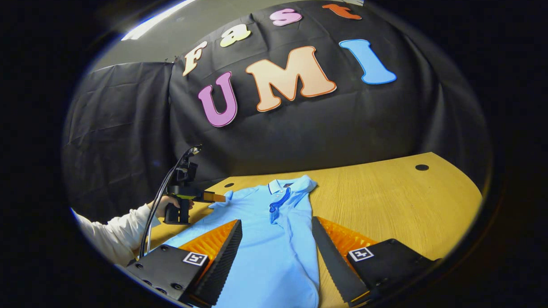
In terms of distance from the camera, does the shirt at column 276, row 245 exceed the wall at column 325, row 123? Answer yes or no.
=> No
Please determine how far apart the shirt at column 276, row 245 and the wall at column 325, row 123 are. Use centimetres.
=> Roughly 50.8 centimetres
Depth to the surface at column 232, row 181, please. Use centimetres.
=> Roughly 72.6 centimetres
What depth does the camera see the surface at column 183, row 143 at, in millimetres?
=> Roughly 883 millimetres
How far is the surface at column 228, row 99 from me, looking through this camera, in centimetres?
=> Roughly 66.1 centimetres
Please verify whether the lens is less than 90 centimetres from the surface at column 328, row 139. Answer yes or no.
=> Yes
